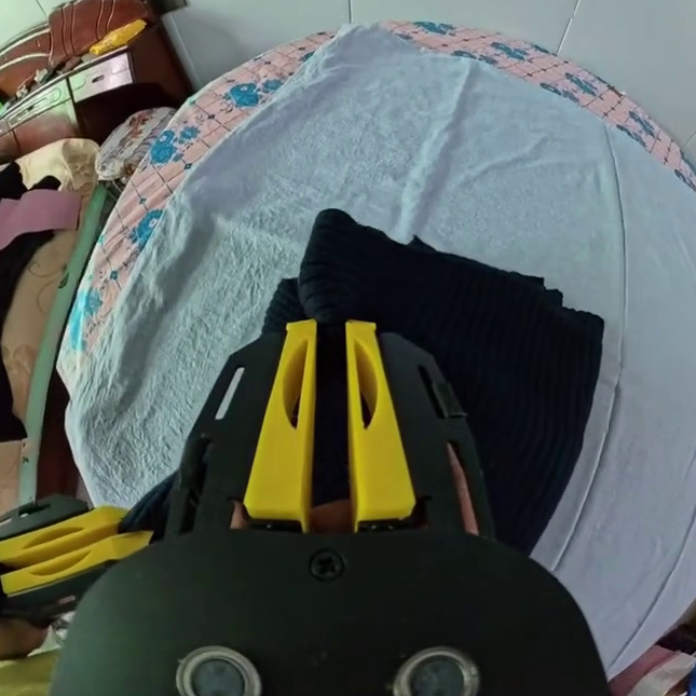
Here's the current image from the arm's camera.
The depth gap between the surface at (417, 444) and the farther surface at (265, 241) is twenty-five centimetres.
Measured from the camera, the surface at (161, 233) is thirty-two centimetres away.
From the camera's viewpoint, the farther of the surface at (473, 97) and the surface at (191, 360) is the surface at (473, 97).
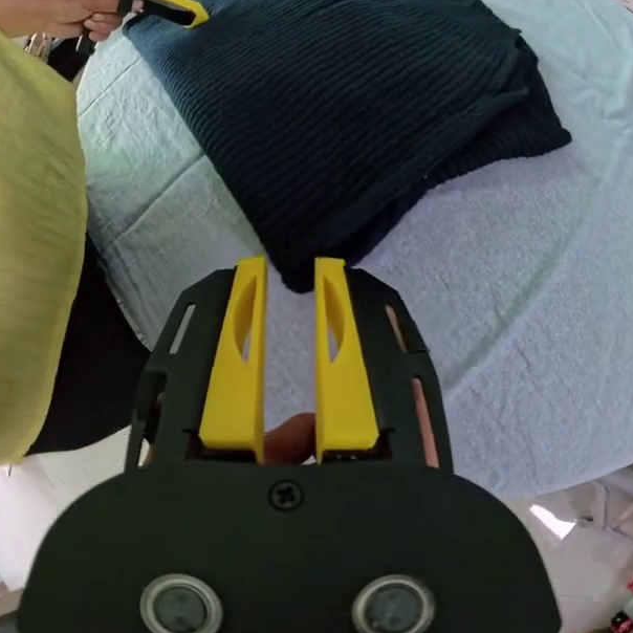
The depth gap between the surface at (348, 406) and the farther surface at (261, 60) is fifteen centimetres.
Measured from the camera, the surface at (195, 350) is eight centimetres away.
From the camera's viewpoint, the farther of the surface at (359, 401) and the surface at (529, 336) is the surface at (529, 336).
